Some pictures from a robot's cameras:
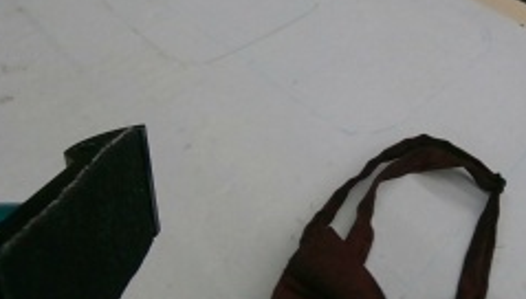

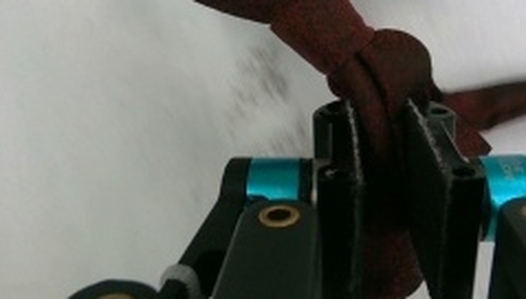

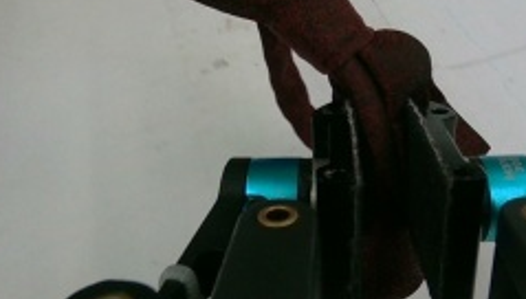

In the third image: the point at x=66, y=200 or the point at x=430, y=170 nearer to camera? the point at x=430, y=170
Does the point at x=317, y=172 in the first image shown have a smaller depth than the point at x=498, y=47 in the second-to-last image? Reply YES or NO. NO
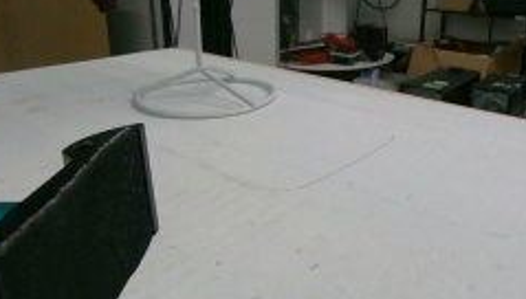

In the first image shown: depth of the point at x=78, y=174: 0.073 m
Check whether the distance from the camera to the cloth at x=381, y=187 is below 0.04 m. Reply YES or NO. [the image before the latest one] NO
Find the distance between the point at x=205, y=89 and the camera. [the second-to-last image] 0.270 m
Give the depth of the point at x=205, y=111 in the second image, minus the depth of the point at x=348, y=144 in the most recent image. -0.210 m
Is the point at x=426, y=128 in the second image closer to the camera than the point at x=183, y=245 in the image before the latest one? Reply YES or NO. YES
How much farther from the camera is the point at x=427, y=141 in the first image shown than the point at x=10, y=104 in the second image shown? 0.109 m
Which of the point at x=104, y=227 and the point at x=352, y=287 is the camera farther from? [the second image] the point at x=104, y=227
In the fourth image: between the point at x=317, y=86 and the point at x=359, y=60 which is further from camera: the point at x=359, y=60
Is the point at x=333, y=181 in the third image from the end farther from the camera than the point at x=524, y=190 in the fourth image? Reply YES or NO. NO
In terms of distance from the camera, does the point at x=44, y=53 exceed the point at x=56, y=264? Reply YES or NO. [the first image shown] YES
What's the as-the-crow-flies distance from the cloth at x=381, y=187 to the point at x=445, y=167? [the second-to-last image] 0.023 m
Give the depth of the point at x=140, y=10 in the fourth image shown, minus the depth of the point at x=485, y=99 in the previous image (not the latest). 2.049 m
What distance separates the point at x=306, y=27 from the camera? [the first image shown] 0.372 m
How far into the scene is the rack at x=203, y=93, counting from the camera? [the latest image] 0.507 m
